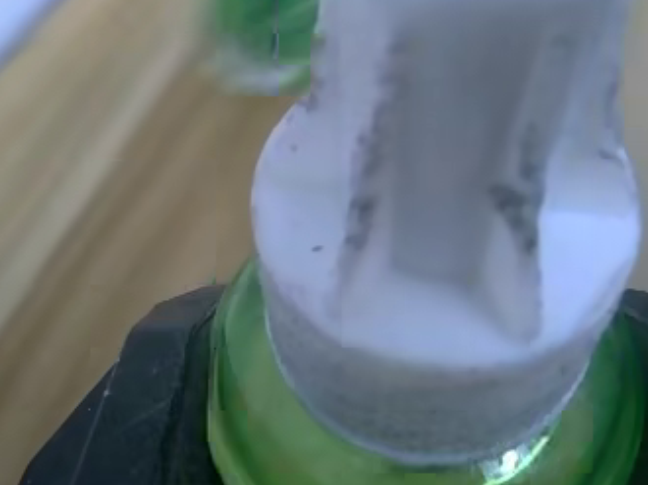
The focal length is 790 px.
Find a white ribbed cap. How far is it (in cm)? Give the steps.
Position in the image: (395, 271)
Endpoints: (269, 142), (618, 140)
Size in the image = √((618 - 269)² + (142 - 140)²) = 349 px
Actual size ≈ 2.6 cm
Depth = focal length · actual size / size in the image = 790 · 2.6 / 349 = 5.9 cm
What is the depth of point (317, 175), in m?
0.06
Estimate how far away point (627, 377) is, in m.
0.07
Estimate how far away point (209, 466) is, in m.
0.07
